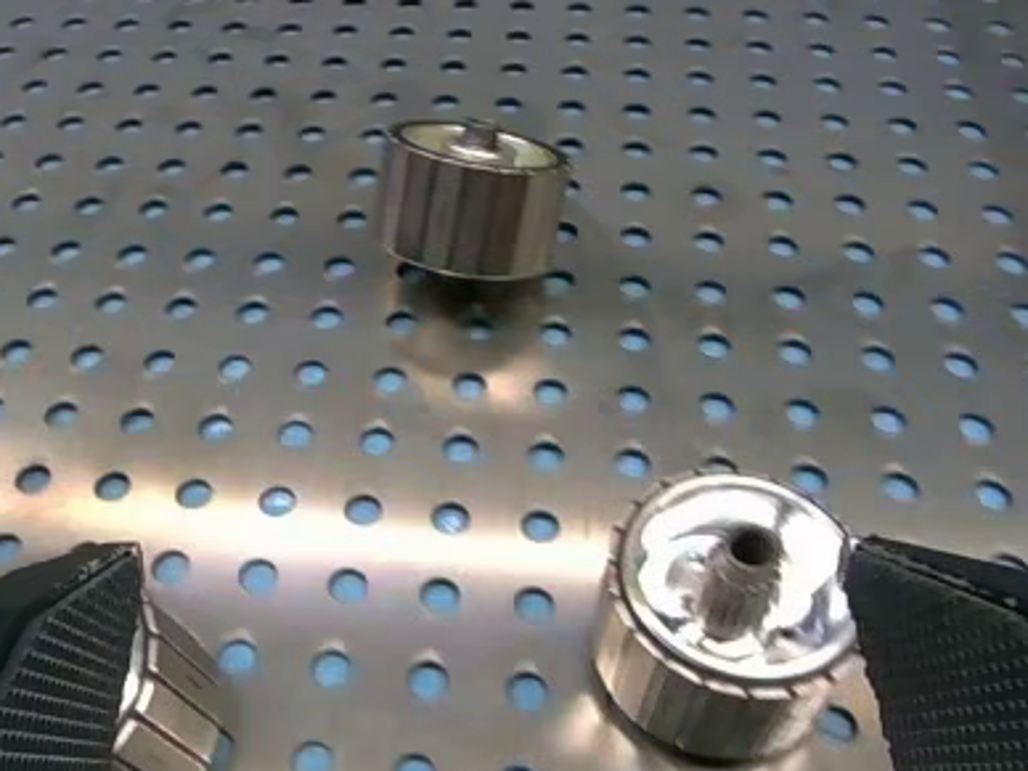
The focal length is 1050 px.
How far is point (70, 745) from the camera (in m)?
0.081
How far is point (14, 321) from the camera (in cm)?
24.4
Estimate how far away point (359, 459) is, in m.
0.214
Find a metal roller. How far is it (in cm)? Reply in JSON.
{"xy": [724, 639], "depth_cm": 16.1}
